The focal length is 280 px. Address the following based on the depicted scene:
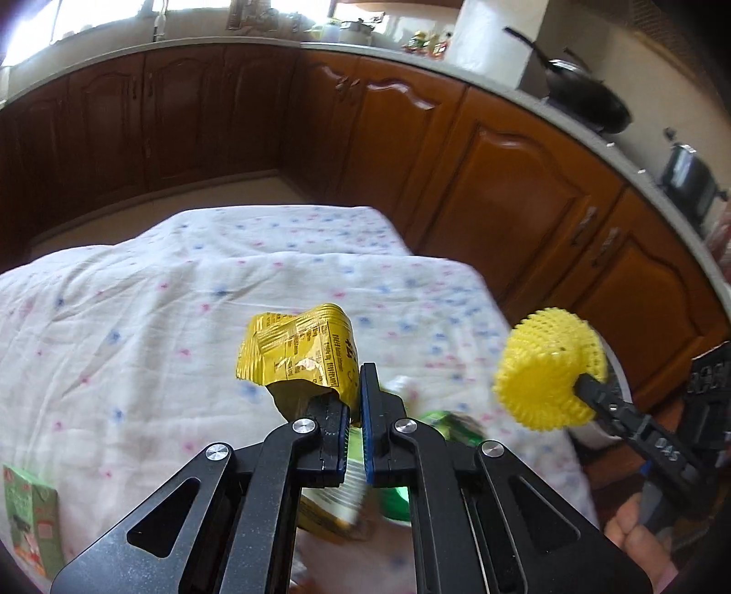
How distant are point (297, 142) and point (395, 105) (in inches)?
24.16

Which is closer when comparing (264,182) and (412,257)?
(412,257)

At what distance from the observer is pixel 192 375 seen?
181mm

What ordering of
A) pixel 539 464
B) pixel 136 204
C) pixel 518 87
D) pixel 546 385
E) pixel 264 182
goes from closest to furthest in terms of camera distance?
1. pixel 546 385
2. pixel 539 464
3. pixel 518 87
4. pixel 136 204
5. pixel 264 182

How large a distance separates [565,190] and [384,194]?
1.865 ft

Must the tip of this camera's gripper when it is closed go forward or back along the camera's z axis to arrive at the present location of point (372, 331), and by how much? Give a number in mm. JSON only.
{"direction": "forward", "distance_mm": 121}

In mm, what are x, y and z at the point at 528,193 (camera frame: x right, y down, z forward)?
(403, -242, 521)

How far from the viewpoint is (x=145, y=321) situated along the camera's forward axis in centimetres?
19.1

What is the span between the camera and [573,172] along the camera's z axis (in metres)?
0.413

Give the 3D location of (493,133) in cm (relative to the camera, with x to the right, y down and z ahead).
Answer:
(33.6, -39.5, 52.3)

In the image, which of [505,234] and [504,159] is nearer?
[504,159]

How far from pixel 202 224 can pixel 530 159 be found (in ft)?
2.186

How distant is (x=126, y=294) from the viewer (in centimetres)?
20.2

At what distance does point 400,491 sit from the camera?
0.130 metres

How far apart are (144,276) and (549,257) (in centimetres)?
72.9

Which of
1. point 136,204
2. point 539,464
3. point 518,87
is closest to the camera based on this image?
point 539,464

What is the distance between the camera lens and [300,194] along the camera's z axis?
127.7 cm

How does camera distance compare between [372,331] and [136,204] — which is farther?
[136,204]

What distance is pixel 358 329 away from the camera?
0.250m

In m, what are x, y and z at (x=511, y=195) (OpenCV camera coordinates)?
(0.376, -0.245, 0.555)

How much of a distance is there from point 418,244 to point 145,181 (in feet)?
3.893

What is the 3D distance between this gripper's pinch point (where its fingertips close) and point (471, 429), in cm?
10.2

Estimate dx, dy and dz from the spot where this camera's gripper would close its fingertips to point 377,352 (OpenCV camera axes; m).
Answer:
(0.022, 0.010, 0.107)

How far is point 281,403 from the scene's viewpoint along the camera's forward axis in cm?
11.5

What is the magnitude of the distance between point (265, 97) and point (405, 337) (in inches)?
51.32

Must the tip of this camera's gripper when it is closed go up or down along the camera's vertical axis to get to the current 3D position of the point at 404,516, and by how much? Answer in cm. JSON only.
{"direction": "down", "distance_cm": 8.4}

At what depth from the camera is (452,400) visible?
22.1 centimetres
